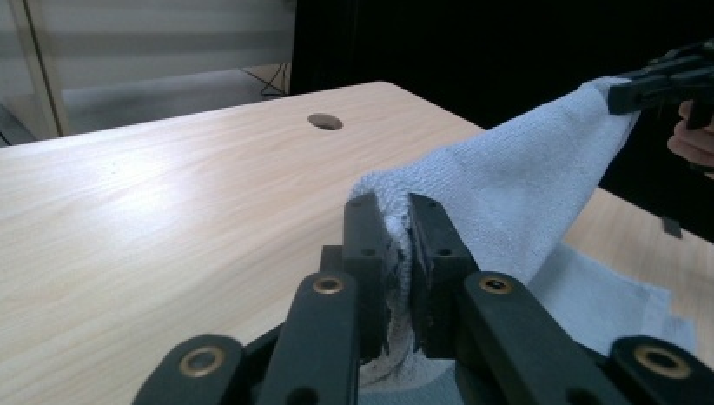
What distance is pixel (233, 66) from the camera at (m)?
Looks like 1.758m.
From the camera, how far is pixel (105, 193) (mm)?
I'd say 318mm.
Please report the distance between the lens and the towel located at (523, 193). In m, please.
It's roughly 0.209m from the lens.
